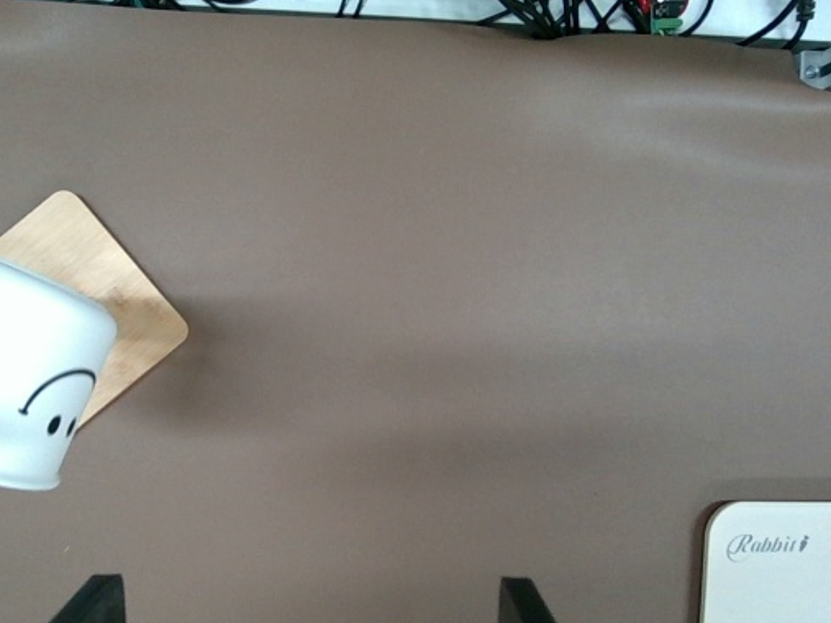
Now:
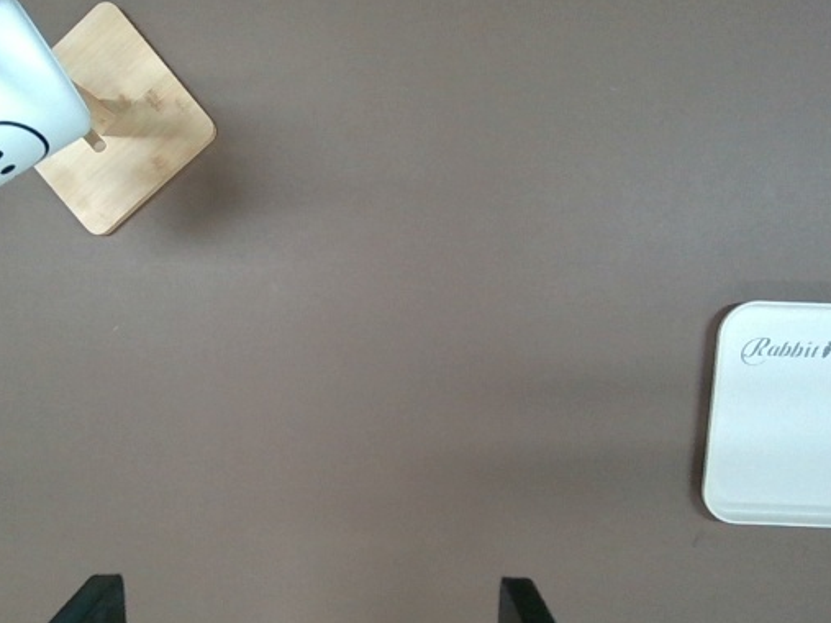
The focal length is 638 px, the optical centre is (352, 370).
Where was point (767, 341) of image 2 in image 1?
[750, 538]
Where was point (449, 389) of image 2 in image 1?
[443, 599]
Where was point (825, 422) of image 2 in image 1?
[806, 612]
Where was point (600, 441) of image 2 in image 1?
out of view
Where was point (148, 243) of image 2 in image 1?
[108, 452]
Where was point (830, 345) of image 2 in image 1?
[805, 539]
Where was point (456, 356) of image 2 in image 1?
[449, 565]
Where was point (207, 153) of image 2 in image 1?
[177, 353]
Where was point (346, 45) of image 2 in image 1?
[332, 242]
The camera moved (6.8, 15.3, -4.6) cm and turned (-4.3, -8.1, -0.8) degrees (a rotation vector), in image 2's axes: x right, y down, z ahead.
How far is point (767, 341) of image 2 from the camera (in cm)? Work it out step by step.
Same point in image 1: (750, 538)
Lens distortion: small
Without the rotation = (750, 538) rotated by (4.3, 8.1, 0.8) degrees = (877, 509)
Disparity in y = 509 - 341 = 168 px
Pixels from centre = 509 - 370 = 139 px
Depth = (focal length · move down - pixels from centre · move ahead) / disparity = (638 · 15.3 - 139 · (-4.6)) / 168 = (9761.4 - (-639.4)) / 168 = 10400.8 / 168 = 61.9 cm
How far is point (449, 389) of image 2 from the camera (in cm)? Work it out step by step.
Same point in image 1: (443, 599)
Lens distortion: small
Without the rotation = (443, 599) rotated by (4.3, 8.1, 0.8) degrees = (531, 554)
Disparity in y = 554 - 389 = 165 px
Pixels from centre = 554 - 370 = 184 px
Depth = (focal length · move down - pixels from centre · move ahead) / disparity = (638 · 15.3 - 184 · (-4.6)) / 165 = (9761.4 - (-846.4)) / 165 = 10607.8 / 165 = 64.3 cm
